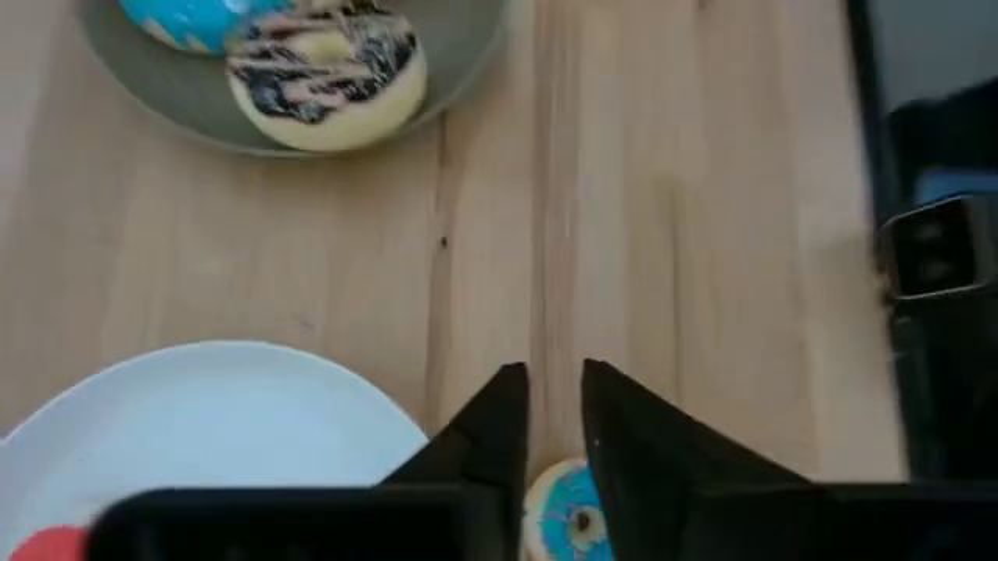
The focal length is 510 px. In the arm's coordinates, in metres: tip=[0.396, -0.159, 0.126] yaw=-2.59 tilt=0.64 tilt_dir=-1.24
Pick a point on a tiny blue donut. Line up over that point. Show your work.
Tiny blue donut: at (565, 515)
Spot straight below the gripper: (478, 404)
Gap right in the image ≈ 0.039 m
Gap up in the image ≈ -0.050 m
Image right, in the arm's axes = (cos(yaw), sin(yaw)) = (cos(-2.59), sin(-2.59)) = (-0.852, -0.524)
Image up, in the arm's axes = (-sin(yaw), cos(yaw)) = (0.524, -0.852)
Move = gap right * image right + gap up * image up = 0.039 * (-0.852, -0.524) + (-0.050) * (0.524, -0.852) = (-0.059, 0.022) m
Target = tip + move = (0.396, -0.159) + (-0.059, 0.022) = (0.337, -0.137) m
Length of the move = sqrt((-0.059)^2 + 0.022^2) = 0.063 m
Lined up before moving (within 0.02 m)? 0.063 >= 0.02, so no
